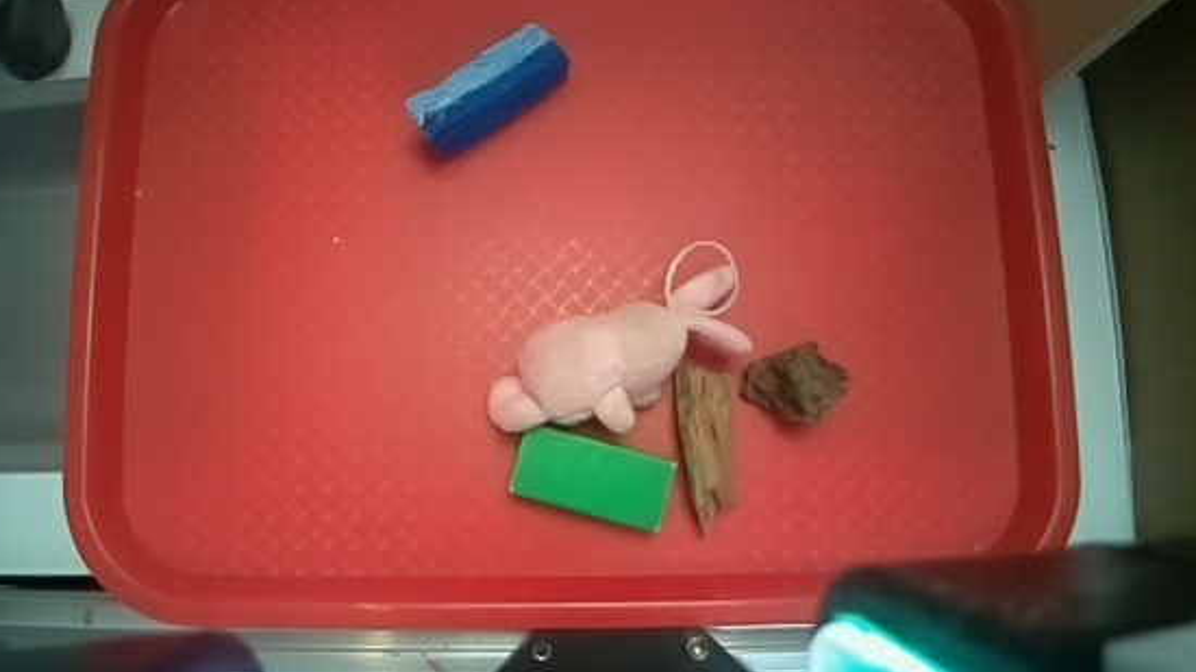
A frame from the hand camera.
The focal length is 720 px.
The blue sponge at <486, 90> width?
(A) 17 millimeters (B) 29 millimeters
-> B
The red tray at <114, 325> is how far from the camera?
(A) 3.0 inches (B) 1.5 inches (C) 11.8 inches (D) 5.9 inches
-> C
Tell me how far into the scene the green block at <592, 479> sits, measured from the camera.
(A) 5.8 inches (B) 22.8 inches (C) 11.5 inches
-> C
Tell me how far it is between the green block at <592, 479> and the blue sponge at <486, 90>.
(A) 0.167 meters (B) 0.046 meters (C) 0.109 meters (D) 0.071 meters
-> A
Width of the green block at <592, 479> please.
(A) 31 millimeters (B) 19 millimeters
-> A
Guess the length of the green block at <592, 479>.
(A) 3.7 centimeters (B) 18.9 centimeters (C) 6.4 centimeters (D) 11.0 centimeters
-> C
